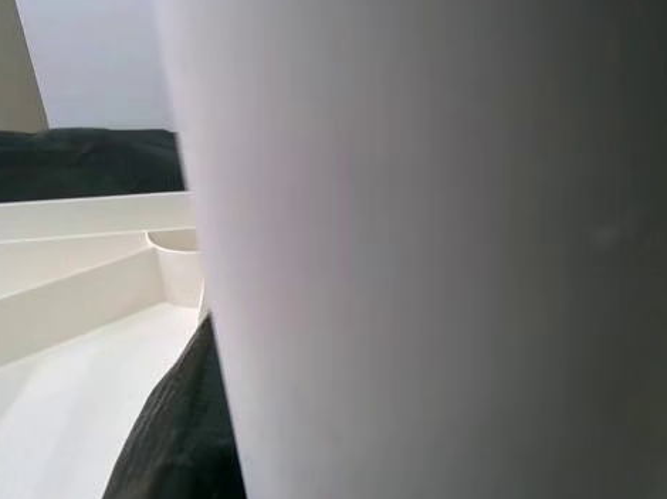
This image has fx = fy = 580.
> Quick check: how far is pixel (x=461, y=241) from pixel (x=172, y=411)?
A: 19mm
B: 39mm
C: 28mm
B
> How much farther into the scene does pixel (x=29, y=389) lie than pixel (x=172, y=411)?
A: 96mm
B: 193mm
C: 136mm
B
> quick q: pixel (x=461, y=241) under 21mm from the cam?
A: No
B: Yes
A
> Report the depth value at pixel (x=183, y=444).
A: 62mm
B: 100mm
A
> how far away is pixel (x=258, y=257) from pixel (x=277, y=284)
3mm.
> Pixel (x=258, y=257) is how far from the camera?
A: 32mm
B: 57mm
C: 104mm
B
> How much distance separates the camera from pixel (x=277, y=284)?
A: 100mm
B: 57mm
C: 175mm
B
